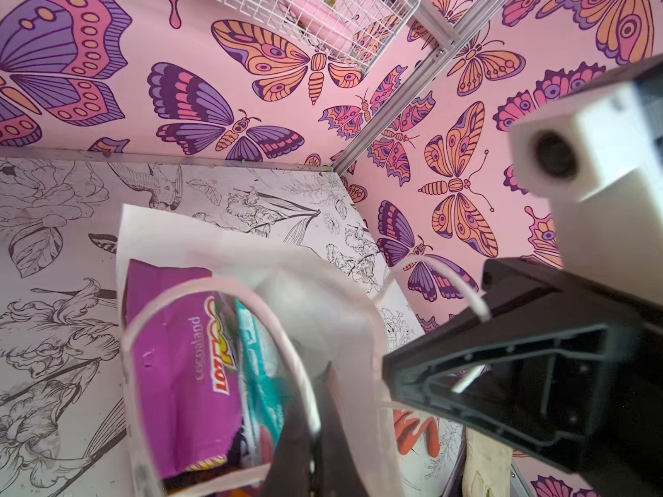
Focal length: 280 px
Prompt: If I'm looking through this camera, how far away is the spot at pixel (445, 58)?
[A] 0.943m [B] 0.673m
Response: [B]

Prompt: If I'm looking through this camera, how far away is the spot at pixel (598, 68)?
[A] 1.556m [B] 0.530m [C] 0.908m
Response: [B]

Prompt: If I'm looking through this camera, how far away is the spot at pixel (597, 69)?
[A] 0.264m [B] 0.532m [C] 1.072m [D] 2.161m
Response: [B]

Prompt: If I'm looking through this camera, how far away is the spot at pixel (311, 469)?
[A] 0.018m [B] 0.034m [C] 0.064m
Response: [C]

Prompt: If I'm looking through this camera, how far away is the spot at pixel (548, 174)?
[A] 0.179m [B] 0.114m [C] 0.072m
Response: [B]

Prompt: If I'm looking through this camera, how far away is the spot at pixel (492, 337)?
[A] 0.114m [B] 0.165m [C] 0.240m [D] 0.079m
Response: [A]

